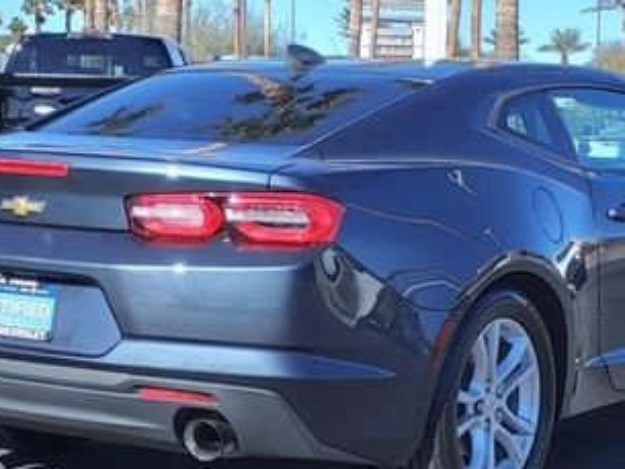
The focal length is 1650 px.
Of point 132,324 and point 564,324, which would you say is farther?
point 564,324

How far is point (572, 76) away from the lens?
638cm

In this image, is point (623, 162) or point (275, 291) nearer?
point (275, 291)

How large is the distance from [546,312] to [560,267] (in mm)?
192

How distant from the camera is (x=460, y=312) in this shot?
17.0 feet

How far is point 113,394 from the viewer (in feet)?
16.0

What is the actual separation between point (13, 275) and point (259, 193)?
0.86 meters

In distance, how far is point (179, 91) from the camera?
20.4ft

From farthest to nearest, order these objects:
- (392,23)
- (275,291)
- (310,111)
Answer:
1. (392,23)
2. (310,111)
3. (275,291)

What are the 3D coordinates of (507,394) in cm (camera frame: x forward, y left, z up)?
(556, -66, -54)

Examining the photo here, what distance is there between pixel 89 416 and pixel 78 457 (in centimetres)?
148

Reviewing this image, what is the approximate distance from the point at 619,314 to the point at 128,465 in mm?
1947

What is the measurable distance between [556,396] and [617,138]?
1215 millimetres

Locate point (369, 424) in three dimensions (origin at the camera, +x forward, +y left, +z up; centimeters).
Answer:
(493, -17, -57)

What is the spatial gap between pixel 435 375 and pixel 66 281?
1.16 meters

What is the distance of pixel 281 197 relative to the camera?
481 cm

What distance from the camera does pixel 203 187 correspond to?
485 centimetres

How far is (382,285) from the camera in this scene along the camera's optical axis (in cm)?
493

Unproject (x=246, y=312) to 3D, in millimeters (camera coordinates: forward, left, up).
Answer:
(4753, 189, -224)

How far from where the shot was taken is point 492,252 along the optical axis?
534 cm

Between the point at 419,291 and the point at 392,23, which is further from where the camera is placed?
the point at 392,23

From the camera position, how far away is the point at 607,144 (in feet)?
21.1

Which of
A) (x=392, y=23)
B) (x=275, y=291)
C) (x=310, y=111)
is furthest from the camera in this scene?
(x=392, y=23)
